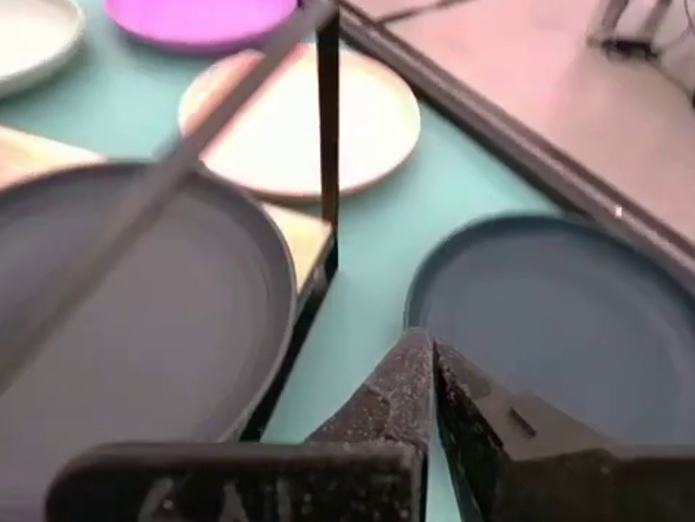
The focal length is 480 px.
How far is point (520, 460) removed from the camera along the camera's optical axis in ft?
0.173

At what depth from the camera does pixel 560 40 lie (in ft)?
7.196

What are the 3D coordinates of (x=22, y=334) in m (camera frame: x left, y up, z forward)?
(0.062, -0.014, 0.094)

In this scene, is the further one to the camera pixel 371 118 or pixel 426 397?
pixel 371 118

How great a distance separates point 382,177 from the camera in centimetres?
35.0

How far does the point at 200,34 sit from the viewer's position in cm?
48.6

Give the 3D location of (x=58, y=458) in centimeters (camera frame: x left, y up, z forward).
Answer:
(11.6, -7.9, 19.7)

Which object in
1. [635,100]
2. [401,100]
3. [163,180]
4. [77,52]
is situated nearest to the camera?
[163,180]

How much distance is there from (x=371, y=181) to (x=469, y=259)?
3.65 inches

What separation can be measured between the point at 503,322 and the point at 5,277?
0.900 ft

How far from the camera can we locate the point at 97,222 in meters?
0.269

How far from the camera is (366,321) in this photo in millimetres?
300

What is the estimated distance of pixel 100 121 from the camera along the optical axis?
0.404 m

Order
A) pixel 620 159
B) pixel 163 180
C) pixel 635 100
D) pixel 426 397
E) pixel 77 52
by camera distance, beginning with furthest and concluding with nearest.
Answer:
pixel 635 100 → pixel 620 159 → pixel 77 52 → pixel 163 180 → pixel 426 397

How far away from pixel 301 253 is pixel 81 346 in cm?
11.8

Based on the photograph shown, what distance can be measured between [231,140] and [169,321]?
0.643 feet

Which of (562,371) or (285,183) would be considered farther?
(285,183)

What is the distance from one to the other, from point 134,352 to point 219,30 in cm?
38.5

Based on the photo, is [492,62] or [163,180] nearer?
[163,180]

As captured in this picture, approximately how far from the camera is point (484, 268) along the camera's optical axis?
312 millimetres

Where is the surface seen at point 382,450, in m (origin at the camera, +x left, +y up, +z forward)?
(-0.003, -0.014, 0.035)

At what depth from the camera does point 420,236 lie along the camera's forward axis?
345 mm

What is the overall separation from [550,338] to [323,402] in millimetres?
143
